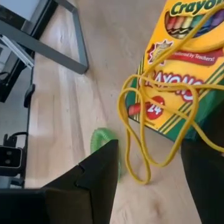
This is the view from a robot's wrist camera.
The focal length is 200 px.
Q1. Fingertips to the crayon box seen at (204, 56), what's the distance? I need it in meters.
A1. 0.062 meters

